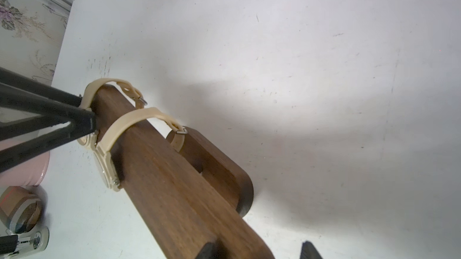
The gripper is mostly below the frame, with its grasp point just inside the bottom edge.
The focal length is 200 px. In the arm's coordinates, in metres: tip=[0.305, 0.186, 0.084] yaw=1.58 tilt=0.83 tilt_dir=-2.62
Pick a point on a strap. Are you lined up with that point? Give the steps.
Strap: at (138, 115)
Where the gripper would land if lowered straight down: (256, 253)
Error right in the picture ≈ -0.093 m
Error up in the picture ≈ 0.077 m
Picture right, in the arm's axes = (cos(yaw), sin(yaw)) = (cos(1.58), sin(1.58)) = (-0.009, 1.000)
Picture up, in the arm's axes = (-sin(yaw), cos(yaw)) = (-1.000, -0.009)
Move = error right * picture right + error up * picture up = -0.093 * (-0.009, 1.000) + 0.077 * (-1.000, -0.009) = (-0.076, -0.094) m
New position = tip + move = (0.305, 0.186) + (-0.076, -0.094) = (0.229, 0.092) m
Length of the move = sqrt((-0.076)^2 + (-0.094)^2) = 0.121 m
Lined up (within 0.02 m)? 0.121 >= 0.02, so no
